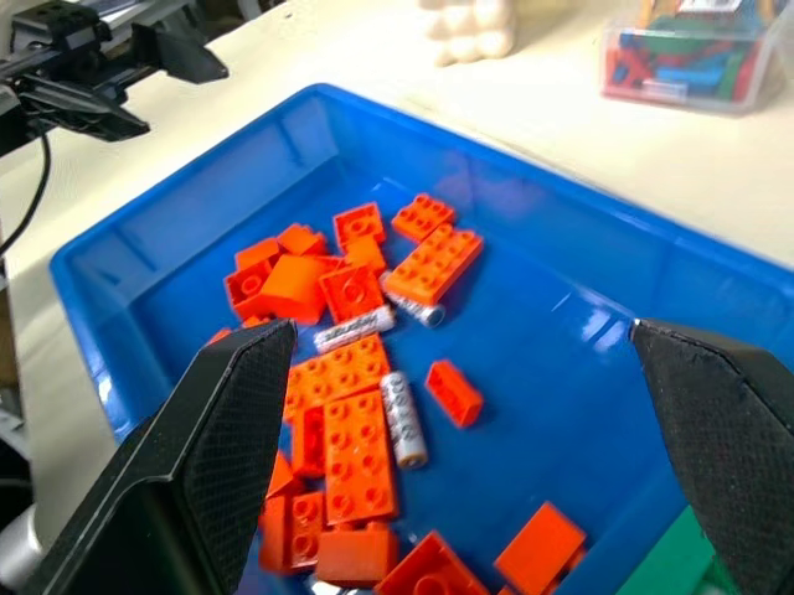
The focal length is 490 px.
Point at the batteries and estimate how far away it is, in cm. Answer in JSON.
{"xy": [402, 419], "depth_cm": 22.7}
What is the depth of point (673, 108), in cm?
34.7
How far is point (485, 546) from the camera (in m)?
0.194
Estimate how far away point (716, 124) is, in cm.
32.4
